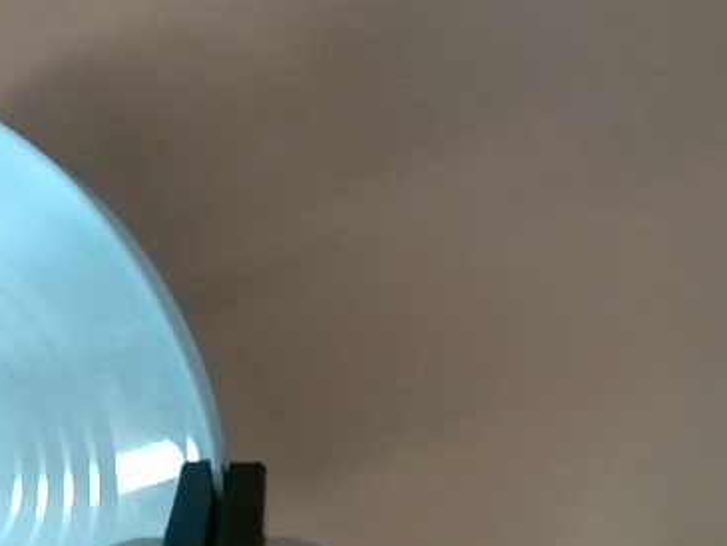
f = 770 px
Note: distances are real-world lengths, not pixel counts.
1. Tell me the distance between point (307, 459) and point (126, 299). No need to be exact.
36cm
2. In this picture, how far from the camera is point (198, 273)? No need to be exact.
44cm
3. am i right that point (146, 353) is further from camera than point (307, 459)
no
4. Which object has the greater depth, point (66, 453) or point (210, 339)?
point (210, 339)
